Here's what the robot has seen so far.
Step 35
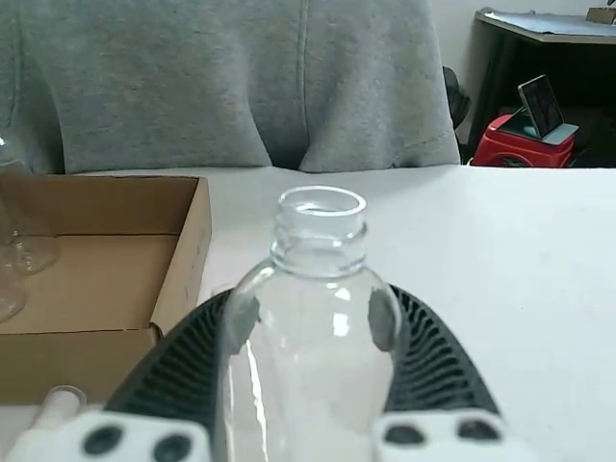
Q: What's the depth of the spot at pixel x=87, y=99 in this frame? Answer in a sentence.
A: I'd say 449 millimeters.
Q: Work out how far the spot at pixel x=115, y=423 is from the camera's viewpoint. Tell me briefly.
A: Looks like 75 millimeters.
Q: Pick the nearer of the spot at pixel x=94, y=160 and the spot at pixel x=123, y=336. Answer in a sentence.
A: The spot at pixel x=123, y=336 is nearer the lens.
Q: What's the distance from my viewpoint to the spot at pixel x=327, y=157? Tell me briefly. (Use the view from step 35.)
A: 541 millimeters or so.
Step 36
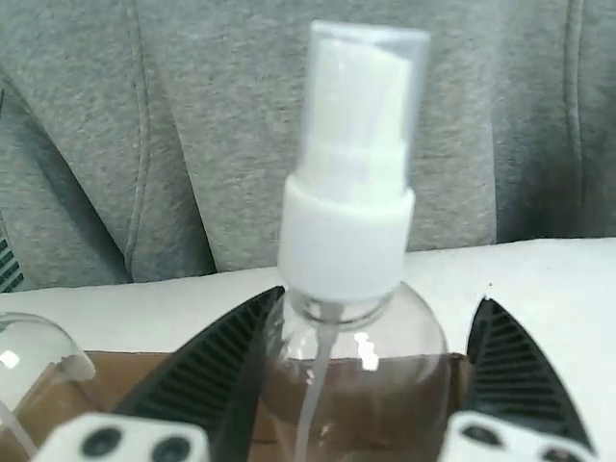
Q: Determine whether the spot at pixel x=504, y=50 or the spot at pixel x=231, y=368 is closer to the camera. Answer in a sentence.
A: I'd say the spot at pixel x=231, y=368.
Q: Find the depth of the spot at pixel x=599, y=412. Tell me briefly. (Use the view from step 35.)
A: Estimated at 264 millimeters.
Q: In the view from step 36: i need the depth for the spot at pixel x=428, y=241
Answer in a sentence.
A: The camera is 254 millimeters from the spot at pixel x=428, y=241.
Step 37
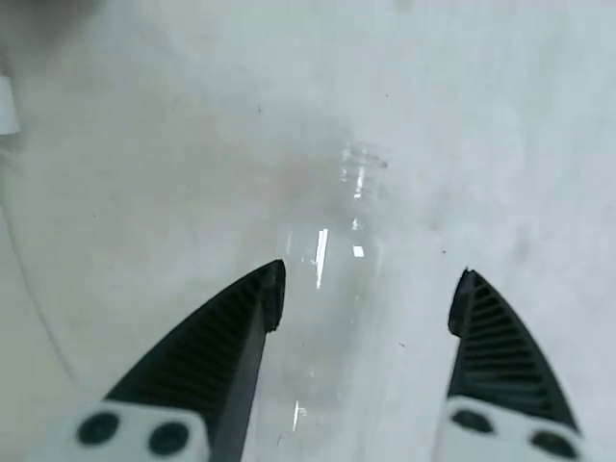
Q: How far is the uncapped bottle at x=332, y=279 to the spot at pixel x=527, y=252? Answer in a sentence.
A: It's about 72 millimeters.
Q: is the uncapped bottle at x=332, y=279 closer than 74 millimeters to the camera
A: no
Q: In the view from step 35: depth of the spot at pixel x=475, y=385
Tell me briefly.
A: Somewhere near 89 millimeters.
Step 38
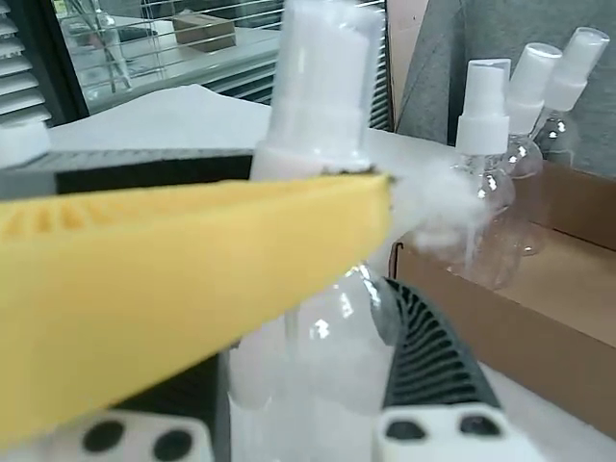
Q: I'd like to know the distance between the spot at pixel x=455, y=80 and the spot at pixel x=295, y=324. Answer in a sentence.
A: I get 443 millimeters.
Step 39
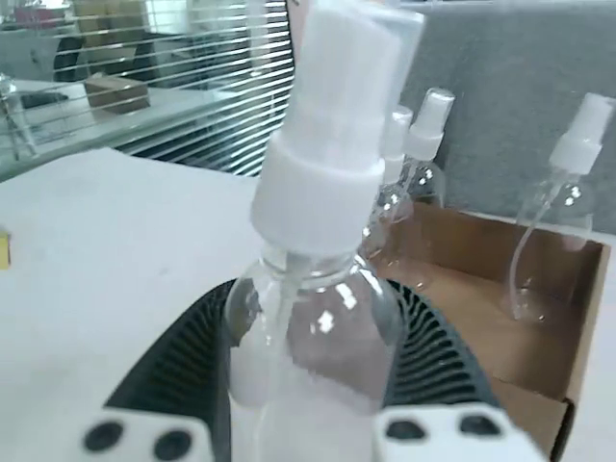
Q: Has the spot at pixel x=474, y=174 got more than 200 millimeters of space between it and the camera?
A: yes
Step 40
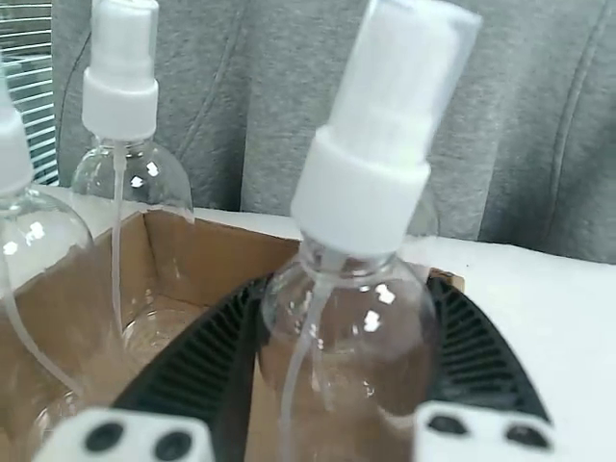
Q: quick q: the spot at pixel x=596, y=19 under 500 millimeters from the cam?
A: yes
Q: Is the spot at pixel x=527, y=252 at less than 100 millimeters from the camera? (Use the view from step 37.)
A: no
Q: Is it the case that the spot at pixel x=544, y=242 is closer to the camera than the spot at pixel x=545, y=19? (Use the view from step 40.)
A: no
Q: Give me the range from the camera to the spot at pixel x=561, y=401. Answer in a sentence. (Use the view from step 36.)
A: Its depth is about 83 millimeters.
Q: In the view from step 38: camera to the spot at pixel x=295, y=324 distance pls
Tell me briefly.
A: 101 millimeters from the camera.
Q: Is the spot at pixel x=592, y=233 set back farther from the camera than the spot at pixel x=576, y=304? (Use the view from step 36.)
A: yes
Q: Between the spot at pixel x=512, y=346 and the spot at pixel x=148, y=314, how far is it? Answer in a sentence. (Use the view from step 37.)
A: It's about 134 millimeters.
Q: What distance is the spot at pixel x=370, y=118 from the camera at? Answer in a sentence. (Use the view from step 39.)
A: It's roughly 76 millimeters from the lens.
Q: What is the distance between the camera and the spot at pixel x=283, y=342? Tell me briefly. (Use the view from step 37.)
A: Around 173 millimeters.
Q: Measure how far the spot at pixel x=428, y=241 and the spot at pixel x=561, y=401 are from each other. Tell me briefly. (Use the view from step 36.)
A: Around 174 millimeters.
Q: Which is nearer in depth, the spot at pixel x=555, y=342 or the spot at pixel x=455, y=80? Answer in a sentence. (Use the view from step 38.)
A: The nearer one is the spot at pixel x=555, y=342.
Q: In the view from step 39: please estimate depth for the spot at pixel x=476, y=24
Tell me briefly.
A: 399 millimeters from the camera.
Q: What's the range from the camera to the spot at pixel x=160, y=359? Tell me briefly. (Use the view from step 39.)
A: Somewhere near 91 millimeters.
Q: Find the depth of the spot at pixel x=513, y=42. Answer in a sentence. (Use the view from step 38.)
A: The depth is 409 millimeters.
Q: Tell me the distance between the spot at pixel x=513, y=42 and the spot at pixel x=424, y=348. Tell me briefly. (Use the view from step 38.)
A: Estimated: 405 millimeters.
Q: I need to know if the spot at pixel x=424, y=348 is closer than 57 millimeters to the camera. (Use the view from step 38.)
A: no
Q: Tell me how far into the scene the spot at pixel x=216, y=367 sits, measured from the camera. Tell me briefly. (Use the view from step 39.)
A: About 98 millimeters.
